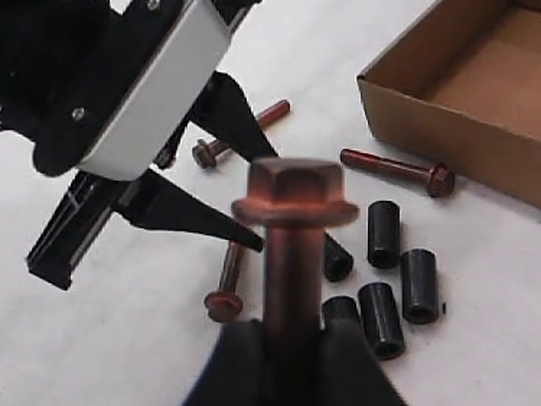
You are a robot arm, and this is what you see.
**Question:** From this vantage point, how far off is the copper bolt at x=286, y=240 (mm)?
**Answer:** 104

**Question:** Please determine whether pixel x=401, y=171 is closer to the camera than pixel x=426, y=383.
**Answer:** No

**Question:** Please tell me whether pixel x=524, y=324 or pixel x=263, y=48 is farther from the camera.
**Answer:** pixel x=263, y=48

